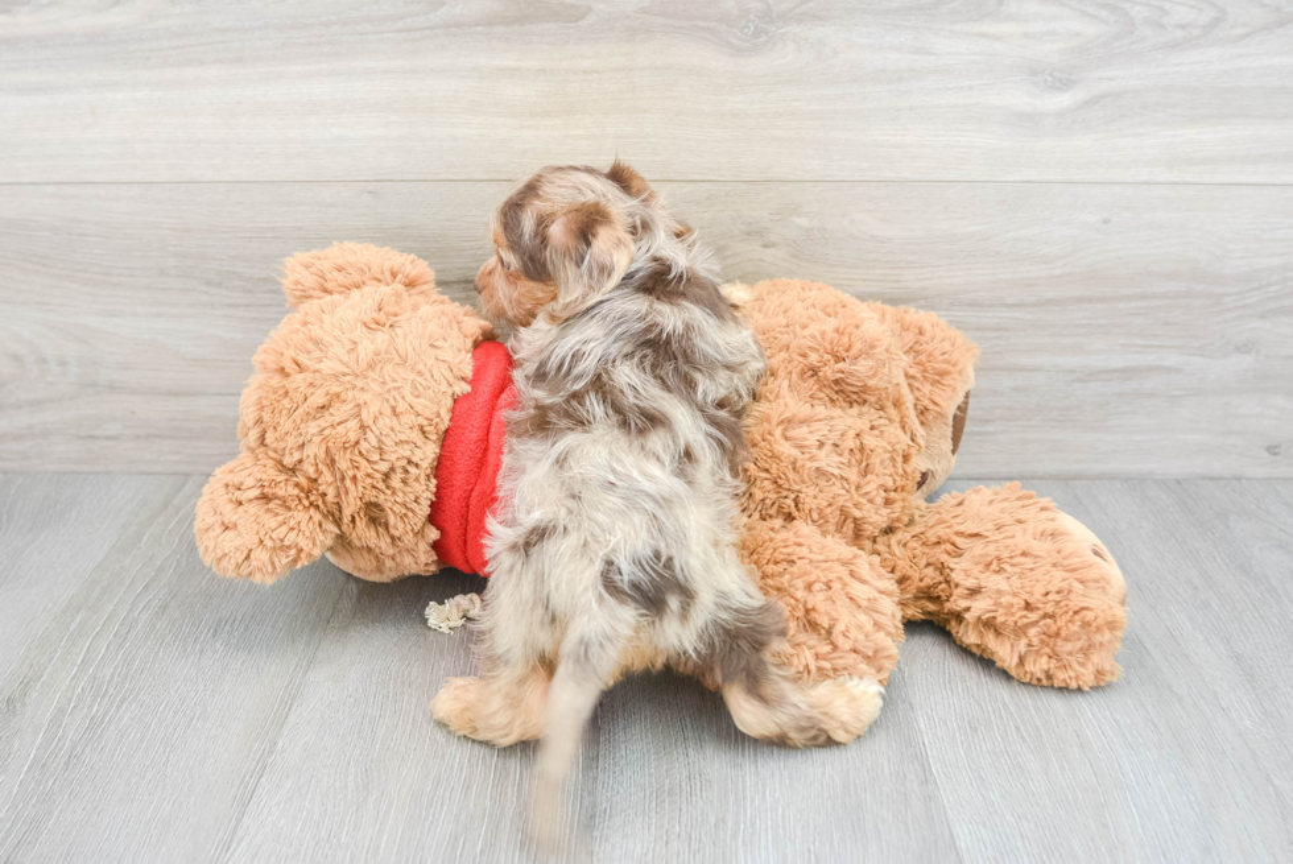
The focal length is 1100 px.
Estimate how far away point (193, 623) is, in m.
0.525
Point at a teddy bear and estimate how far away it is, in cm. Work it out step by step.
Location: (808, 508)
Opposite edges: (240, 402), (1104, 548)
Apparent span = √((1104 − 240)² + (548 − 402)²) = 876 px
Actual span ≈ 38.3 cm
Depth = focal length × actual span ÷ apparent span = 1100 × 38.3 ÷ 876 = 48.1 cm
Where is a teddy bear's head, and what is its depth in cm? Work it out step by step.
Location: (342, 421)
Opposite edges: (273, 579), (408, 257)
Apparent span = √((408 − 273)² + (579 − 257)²) = 349 px
Actual span ≈ 15.0 cm
Depth = focal length × actual span ÷ apparent span = 1100 × 15.0 ÷ 349 = 47.3 cm
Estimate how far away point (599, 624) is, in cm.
40.7
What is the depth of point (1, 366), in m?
0.609
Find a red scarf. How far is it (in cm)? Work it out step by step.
Location: (473, 461)
Opposite edges: (451, 566), (494, 342)
Apparent span = √((494 − 451)² + (566 − 342)²) = 228 px
Actual span ≈ 9.9 cm
Depth = focal length × actual span ÷ apparent span = 1100 × 9.9 ÷ 228 = 47.8 cm
